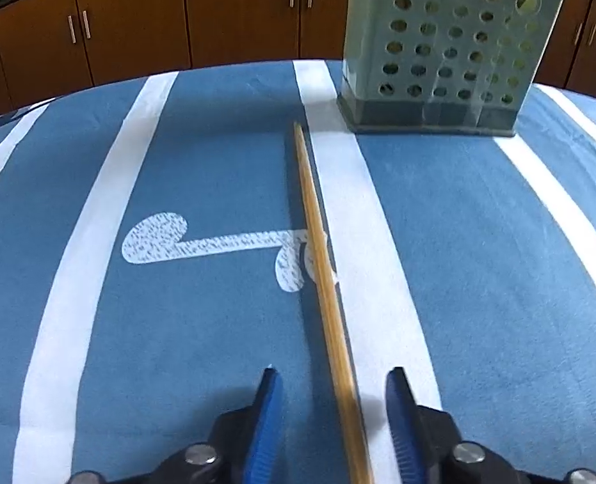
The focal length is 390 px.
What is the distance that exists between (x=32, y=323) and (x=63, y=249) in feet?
0.152

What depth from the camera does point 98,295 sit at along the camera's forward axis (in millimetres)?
161

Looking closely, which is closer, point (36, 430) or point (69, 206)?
point (36, 430)

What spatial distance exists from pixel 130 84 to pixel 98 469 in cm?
32.7

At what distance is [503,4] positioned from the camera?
7.25 inches

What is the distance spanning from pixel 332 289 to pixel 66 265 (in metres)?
0.132

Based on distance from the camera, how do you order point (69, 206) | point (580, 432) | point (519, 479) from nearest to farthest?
point (519, 479)
point (580, 432)
point (69, 206)

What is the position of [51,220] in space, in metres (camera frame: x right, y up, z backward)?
(-0.144, 0.016, -0.197)

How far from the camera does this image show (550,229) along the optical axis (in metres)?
0.190

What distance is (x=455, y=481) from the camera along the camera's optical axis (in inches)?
2.48

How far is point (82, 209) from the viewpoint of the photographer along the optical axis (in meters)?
0.203

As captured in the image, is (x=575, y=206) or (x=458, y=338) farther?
(x=575, y=206)

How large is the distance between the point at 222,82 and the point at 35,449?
0.296 m

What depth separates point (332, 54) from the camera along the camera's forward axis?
1331 millimetres

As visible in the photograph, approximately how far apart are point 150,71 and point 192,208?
1.345m

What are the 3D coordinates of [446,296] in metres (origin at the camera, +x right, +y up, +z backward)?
(0.063, -0.023, -0.158)

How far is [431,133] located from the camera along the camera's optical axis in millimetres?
257

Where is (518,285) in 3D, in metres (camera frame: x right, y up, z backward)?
(0.102, -0.018, -0.162)

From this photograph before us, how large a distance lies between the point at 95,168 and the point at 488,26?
26.3 centimetres

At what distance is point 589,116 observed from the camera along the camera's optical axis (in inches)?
12.77

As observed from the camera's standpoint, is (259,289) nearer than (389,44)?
Yes

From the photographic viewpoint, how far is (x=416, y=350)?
0.460ft

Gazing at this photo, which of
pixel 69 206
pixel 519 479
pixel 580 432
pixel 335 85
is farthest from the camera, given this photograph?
pixel 335 85
